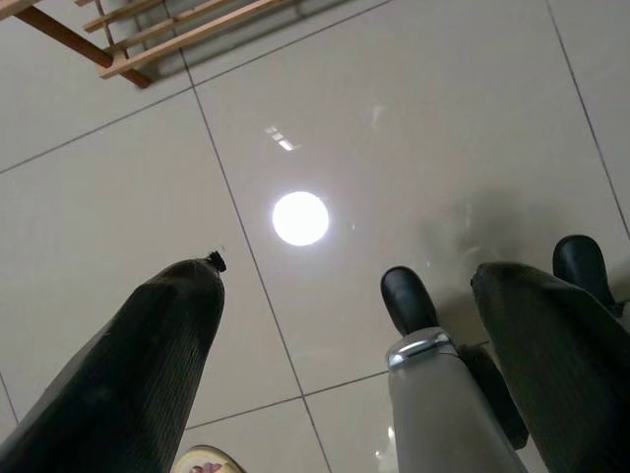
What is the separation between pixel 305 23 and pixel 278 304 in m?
0.480

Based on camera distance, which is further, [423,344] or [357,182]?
[357,182]

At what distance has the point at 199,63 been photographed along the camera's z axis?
70.4 cm

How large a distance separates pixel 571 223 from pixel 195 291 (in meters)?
0.693

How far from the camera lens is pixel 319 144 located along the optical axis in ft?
2.245

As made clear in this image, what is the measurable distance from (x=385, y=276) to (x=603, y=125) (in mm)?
442

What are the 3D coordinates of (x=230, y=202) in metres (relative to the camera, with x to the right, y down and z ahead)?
(-0.155, -0.059, 0.710)

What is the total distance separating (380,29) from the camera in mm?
654

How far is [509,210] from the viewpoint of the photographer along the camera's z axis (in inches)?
25.39

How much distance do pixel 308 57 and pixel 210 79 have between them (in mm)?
179

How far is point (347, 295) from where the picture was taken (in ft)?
2.234

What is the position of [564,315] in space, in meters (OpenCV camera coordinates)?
(0.042, 0.014, 0.068)

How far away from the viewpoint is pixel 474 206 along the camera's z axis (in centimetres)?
65.4

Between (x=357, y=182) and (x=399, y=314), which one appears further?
(x=357, y=182)

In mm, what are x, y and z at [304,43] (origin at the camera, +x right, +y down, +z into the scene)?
(-23, -326, 678)

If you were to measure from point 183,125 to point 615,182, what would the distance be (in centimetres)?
71.9

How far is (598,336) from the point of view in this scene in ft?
0.207

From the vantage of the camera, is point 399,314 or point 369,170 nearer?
point 399,314

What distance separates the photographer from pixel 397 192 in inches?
26.46

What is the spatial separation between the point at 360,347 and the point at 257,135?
1.333 feet

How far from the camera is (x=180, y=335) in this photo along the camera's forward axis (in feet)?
0.237
